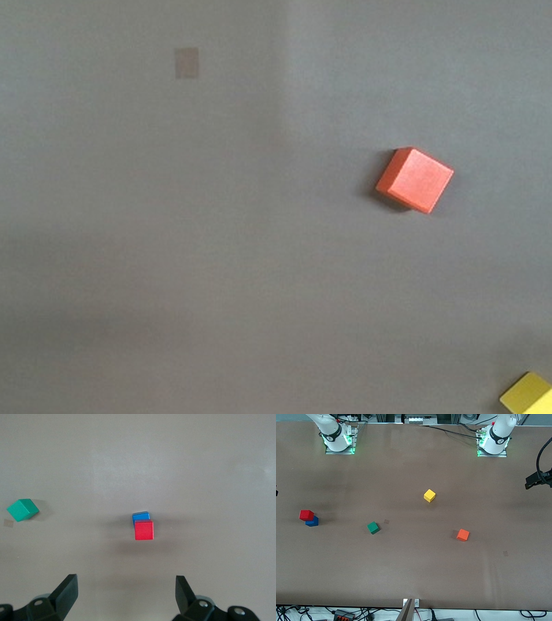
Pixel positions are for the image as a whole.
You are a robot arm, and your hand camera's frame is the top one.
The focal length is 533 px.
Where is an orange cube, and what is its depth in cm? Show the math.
Position in the image: (414, 178)
Edges: (387, 165), (442, 195)
Size in pixels = √((442 - 387)² + (195 - 165)²) = 63 px
Physical size ≈ 6.3 cm
Distance from the camera = focal length × physical size / size in pixels = 533 × 6.3 / 63 = 53.3 cm
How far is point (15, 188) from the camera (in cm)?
55.5
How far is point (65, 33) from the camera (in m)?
0.524
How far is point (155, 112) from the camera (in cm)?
54.2
